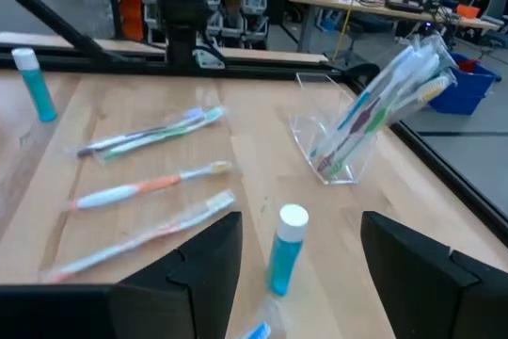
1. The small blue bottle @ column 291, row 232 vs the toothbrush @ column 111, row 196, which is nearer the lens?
the small blue bottle
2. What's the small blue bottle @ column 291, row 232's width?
It measures about 0.8 inches.
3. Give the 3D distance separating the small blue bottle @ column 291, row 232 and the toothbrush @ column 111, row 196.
Around 8.3 inches, point to point.
